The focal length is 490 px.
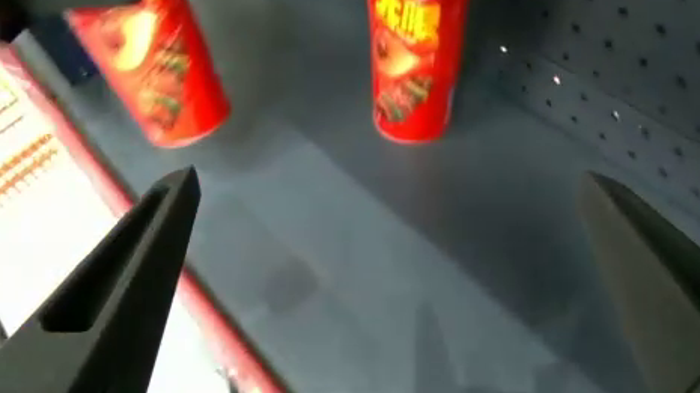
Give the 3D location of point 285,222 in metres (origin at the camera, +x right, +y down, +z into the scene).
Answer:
(-0.051, 0.020, 0.391)

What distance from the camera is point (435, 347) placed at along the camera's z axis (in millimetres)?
326

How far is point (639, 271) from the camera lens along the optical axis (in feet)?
0.31

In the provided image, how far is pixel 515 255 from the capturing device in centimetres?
35.4

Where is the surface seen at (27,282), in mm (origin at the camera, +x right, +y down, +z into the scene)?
(-905, 242, 1380)

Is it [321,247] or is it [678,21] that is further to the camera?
[321,247]

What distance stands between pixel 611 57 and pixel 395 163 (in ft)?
0.57

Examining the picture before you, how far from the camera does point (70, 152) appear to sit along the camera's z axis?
0.45 meters

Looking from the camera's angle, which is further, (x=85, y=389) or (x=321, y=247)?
(x=321, y=247)

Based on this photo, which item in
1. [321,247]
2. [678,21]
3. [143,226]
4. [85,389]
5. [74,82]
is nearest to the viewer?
[85,389]

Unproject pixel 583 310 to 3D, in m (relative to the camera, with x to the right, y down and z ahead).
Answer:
(0.157, 0.077, 0.327)

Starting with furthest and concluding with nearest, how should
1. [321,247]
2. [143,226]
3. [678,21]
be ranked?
[321,247]
[678,21]
[143,226]

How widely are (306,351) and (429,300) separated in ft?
0.30

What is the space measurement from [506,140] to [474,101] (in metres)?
0.05

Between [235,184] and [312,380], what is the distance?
17.6cm

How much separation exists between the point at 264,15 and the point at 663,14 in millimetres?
378

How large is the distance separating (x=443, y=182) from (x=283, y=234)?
133mm

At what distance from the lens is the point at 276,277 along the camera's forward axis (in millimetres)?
367

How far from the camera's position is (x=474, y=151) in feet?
1.33

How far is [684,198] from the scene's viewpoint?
1.161ft

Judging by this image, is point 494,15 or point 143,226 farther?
point 494,15

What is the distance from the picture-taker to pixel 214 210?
1.330 feet

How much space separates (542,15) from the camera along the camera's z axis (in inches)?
13.86
